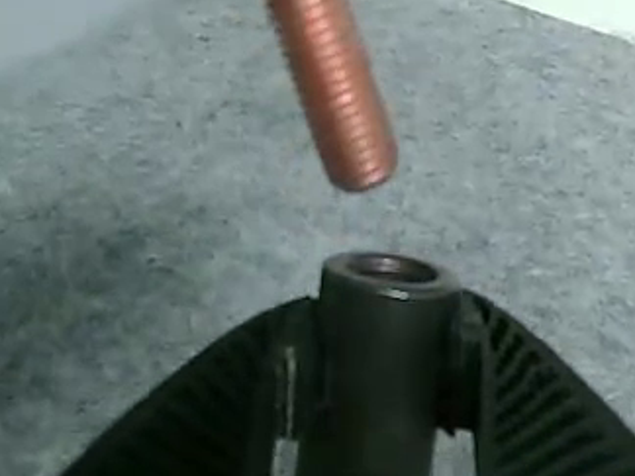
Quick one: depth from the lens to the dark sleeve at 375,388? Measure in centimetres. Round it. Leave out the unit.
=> 12
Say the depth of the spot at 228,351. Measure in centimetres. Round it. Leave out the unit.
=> 11
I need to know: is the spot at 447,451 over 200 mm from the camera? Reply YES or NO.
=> YES
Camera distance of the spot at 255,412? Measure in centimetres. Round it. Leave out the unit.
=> 10
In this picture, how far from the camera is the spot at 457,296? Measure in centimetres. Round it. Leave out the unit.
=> 12
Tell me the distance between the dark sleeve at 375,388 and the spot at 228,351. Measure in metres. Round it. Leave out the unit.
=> 0.02
